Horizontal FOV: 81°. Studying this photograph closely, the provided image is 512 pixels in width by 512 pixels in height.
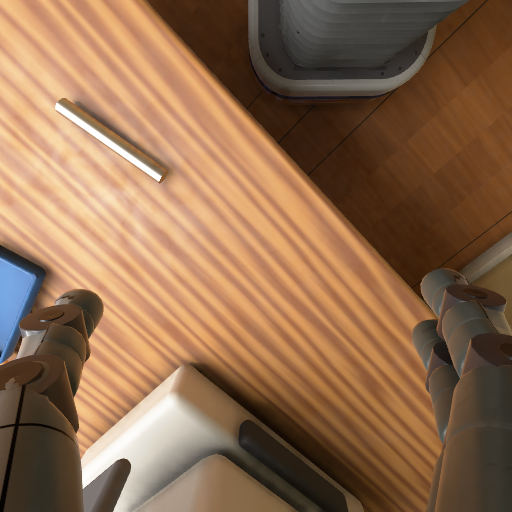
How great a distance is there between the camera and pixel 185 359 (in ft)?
1.55

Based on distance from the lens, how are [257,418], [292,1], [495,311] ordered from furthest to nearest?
1. [292,1]
2. [257,418]
3. [495,311]

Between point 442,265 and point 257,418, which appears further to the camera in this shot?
point 442,265

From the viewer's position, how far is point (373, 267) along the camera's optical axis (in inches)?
16.30

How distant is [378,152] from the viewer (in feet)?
3.53

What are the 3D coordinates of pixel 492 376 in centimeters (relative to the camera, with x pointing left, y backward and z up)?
(-4.7, -5.9, -2.4)

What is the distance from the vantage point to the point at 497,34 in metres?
0.95

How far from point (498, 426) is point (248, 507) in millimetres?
438

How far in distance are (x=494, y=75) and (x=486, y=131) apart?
0.567 ft

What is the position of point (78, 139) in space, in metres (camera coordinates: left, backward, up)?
(0.223, -0.374, 0.146)

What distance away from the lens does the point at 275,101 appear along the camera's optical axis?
1003 millimetres

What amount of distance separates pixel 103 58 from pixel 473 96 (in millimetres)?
1173

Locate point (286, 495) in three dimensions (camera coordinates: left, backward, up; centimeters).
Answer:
(-4.6, -44.8, -36.0)

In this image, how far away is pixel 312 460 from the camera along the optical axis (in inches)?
20.95

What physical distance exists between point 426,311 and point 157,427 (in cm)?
41.6

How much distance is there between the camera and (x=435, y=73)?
99.3 cm

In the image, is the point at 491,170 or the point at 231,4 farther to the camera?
the point at 491,170

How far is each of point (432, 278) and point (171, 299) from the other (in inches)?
15.06

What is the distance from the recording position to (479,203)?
1.12 metres

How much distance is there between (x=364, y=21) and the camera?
49.4 centimetres

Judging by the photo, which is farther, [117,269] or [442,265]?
[442,265]

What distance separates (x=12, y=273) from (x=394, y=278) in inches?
21.47

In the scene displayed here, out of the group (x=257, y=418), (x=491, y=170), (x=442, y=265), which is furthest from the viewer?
(x=442, y=265)
